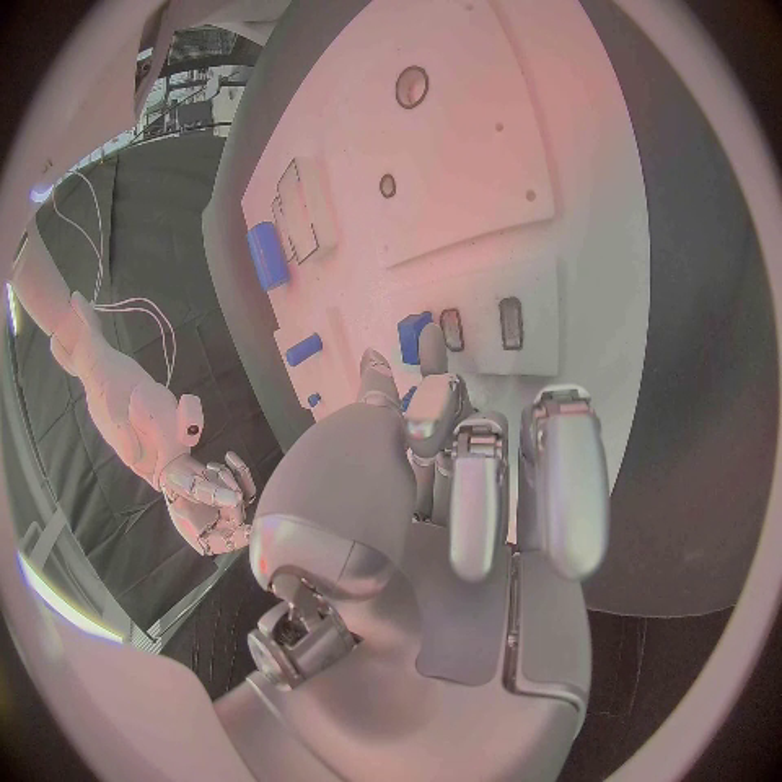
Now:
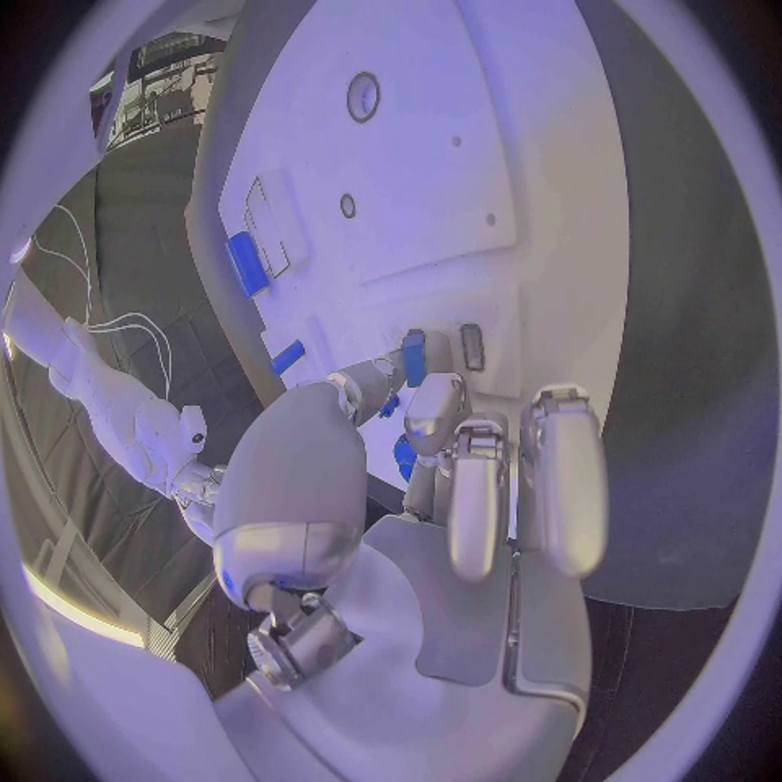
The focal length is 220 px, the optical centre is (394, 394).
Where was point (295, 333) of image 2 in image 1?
[314, 326]
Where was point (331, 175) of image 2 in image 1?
[372, 157]
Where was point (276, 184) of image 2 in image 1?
[311, 169]
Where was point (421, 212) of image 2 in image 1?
[463, 189]
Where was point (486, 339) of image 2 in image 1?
[525, 314]
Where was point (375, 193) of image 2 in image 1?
[417, 172]
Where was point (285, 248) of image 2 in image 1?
[316, 230]
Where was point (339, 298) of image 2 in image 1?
[367, 285]
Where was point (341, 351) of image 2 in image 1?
[361, 343]
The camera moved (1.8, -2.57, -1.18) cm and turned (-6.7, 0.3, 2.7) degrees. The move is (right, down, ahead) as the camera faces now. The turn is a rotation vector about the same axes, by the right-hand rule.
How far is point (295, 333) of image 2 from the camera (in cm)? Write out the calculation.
Match in image 1: (314, 326)
Lens distortion: too large to triangulate
Depth ≈ 22.3 cm
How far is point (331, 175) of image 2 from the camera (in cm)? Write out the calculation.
Match in image 1: (372, 157)
Lens distortion: too large to triangulate
Depth ≈ 10.9 cm
